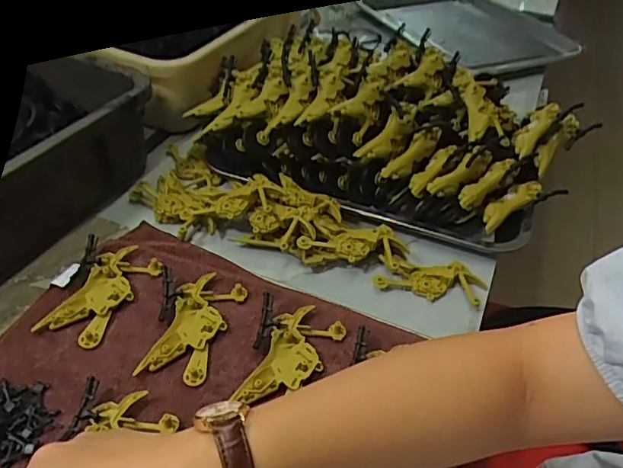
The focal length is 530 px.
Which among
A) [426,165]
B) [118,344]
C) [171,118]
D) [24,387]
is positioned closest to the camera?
[24,387]

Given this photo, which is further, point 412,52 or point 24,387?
point 412,52

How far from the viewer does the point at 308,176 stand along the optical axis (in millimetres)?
548

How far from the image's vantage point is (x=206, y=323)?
414mm

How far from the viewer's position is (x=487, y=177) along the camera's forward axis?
524 millimetres

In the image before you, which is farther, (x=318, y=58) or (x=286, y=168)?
(x=318, y=58)

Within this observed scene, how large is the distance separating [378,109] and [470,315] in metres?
0.23

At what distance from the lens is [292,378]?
1.265 feet

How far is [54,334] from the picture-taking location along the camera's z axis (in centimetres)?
40.6

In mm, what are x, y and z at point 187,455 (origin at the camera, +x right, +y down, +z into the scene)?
(-57, 102, 243)

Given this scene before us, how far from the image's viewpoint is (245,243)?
1.612ft

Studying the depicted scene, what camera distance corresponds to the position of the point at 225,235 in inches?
20.12

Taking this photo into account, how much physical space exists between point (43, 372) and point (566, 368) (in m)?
0.34

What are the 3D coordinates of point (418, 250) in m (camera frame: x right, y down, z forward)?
(0.105, 0.016, 0.518)

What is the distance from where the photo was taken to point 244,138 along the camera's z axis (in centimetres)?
53.3

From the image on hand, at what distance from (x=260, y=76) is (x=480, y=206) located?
25.8cm

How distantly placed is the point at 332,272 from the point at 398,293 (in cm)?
6.3

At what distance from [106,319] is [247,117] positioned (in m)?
0.23

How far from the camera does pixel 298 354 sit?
1.313 ft

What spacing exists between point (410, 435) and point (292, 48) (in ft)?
1.55

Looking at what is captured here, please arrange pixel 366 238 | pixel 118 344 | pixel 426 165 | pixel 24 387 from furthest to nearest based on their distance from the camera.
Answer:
pixel 426 165 → pixel 366 238 → pixel 118 344 → pixel 24 387

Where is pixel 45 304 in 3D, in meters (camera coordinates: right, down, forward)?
(-0.214, 0.057, 0.426)

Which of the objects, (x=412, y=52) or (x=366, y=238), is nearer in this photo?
(x=366, y=238)
